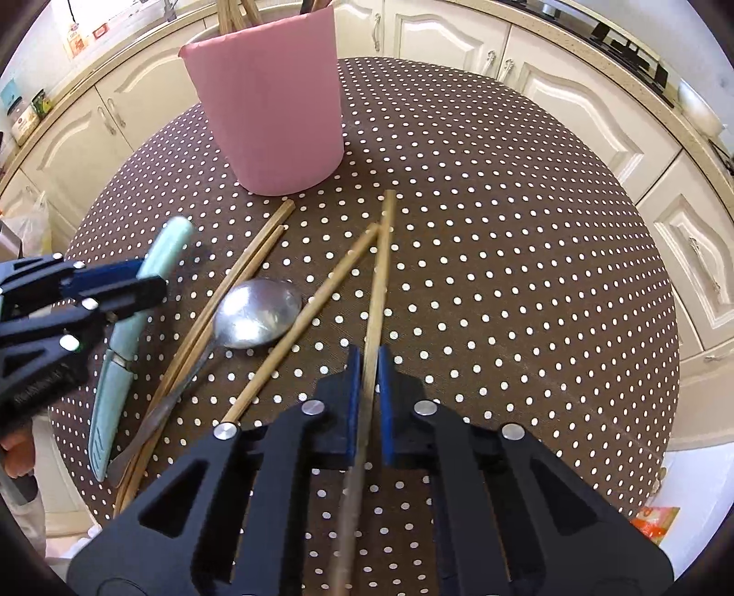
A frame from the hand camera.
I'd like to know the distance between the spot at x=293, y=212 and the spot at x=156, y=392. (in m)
0.129 m
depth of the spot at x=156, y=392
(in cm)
11.0 cm
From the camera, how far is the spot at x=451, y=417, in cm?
7.3 cm
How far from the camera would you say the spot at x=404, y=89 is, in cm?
22.2 cm
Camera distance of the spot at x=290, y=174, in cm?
15.1 cm
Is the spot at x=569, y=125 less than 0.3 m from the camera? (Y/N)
N
